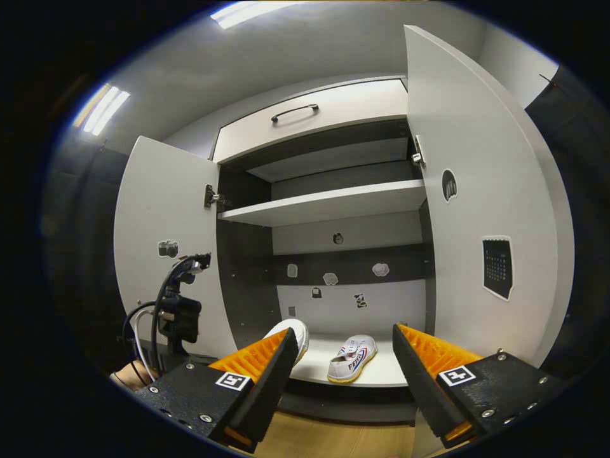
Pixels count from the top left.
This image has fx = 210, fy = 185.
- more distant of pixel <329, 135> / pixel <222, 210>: pixel <222, 210>
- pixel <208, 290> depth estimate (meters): 0.441
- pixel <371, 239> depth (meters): 0.604
